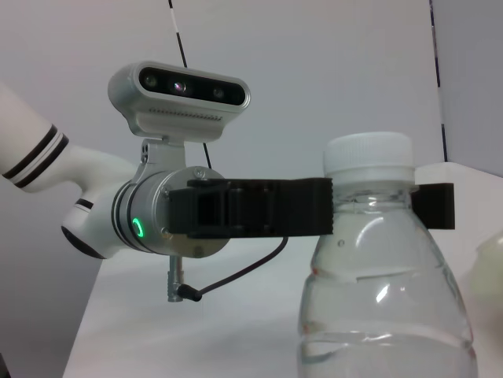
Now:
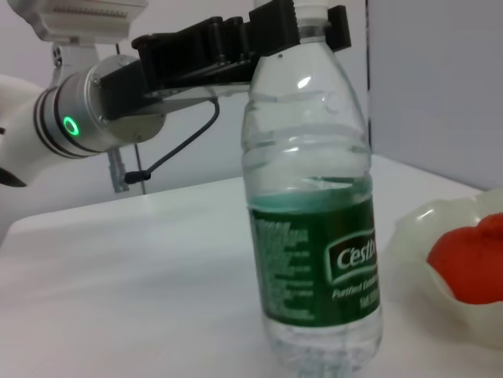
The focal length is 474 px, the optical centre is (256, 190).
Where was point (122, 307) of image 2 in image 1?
[210, 337]
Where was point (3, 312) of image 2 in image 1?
[106, 342]
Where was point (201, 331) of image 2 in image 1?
[286, 362]
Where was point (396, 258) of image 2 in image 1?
[480, 286]
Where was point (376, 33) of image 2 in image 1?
[444, 40]
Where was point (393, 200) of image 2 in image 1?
[474, 214]
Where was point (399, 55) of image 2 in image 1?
[471, 61]
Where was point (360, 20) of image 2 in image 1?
[426, 27]
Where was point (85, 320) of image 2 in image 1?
[178, 351]
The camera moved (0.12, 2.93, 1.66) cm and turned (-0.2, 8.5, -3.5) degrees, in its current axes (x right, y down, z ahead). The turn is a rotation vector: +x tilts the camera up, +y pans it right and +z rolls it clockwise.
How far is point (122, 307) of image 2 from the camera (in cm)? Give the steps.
In image 1: (210, 337)
Lens distortion: small
With the camera's turn undone = (210, 337) rotated by (0.2, -8.5, 3.5) degrees = (128, 334)
Shift in y = 334 - 307 = 27 px
Pixels from centre = 334 - 190 = 144 px
Depth = (focal length * move down - pixels from centre * move ahead) / shift = (474 * 2.93 - 144 * 1.66) / 27 = (1388.82 - 239.04) / 27 = 1149.78 / 27 = 42.6 cm
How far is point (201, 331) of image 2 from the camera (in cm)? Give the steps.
In image 1: (286, 362)
Lens distortion: small
With the camera's turn undone = (286, 362) rotated by (0.2, -8.5, 3.5) degrees = (205, 360)
Shift in y = 360 - 331 = 29 px
Pixels from centre = 360 - 190 = 170 px
Depth = (focal length * move down - pixels from centre * move ahead) / shift = (474 * 2.93 - 170 * 1.66) / 29 = (1388.82 - 282.2) / 29 = 1106.62 / 29 = 38.2 cm
